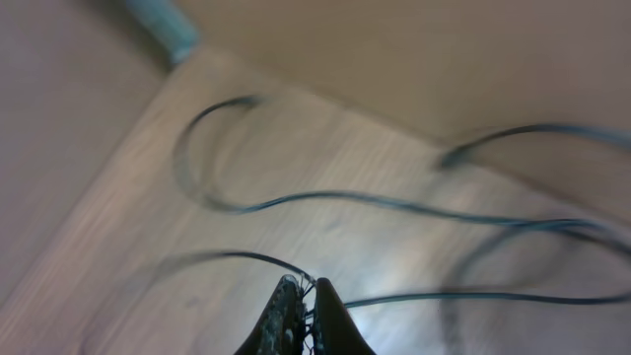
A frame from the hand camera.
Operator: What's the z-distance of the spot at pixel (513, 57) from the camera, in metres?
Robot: 0.176 metres.
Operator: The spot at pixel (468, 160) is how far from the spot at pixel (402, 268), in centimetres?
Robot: 11.7 centimetres.
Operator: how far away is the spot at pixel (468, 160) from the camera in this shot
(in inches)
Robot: 11.6 inches.
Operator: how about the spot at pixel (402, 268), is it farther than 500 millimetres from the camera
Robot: No.
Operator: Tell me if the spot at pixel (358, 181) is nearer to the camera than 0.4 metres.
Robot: Yes.
